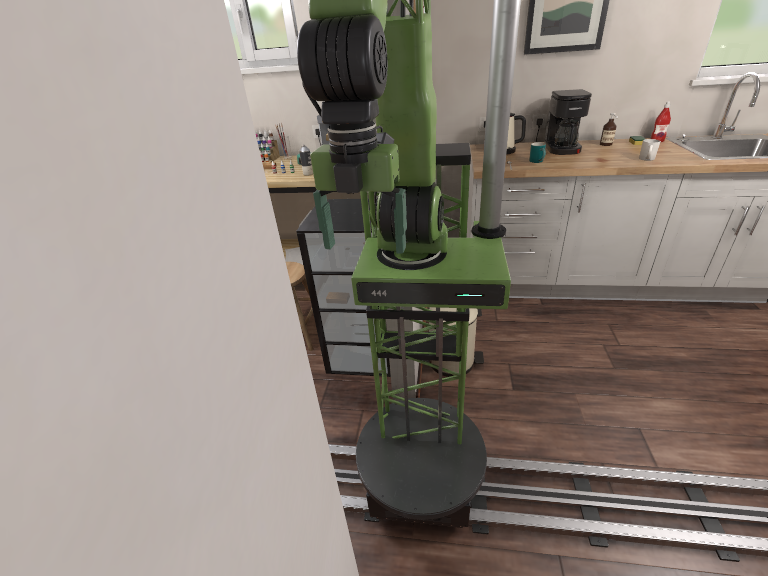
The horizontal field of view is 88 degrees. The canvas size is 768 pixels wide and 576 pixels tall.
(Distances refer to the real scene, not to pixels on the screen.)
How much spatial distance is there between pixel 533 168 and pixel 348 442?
1.717 meters

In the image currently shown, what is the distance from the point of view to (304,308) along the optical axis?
2.789 meters

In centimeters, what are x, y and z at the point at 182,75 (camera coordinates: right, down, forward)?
(-10.4, -11.0, 20.5)

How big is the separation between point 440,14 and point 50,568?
279.5 centimetres

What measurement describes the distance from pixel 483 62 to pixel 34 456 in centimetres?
279.0

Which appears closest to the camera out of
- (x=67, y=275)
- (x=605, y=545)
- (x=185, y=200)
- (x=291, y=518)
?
(x=67, y=275)

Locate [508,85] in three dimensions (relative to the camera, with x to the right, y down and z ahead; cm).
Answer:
(26.5, -43.0, 84.2)

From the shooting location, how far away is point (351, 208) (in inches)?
76.29

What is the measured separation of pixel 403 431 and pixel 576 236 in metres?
1.585

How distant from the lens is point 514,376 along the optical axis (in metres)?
2.119

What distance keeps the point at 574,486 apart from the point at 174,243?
184.3 cm

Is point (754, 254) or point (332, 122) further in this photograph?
point (754, 254)

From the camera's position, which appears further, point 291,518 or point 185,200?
point 291,518

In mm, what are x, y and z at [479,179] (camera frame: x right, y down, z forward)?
(542, -616, 2249)

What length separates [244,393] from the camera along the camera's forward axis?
10.79 inches

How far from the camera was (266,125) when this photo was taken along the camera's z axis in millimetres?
2806

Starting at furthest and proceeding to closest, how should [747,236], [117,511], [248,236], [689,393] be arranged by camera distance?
[747,236] > [689,393] > [248,236] > [117,511]

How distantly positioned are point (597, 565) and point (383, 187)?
5.123ft

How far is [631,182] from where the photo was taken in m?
2.146

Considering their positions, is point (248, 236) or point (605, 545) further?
point (605, 545)

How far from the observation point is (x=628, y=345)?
88.78 inches

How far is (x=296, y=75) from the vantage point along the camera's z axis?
2601 millimetres

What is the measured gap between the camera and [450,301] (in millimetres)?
898
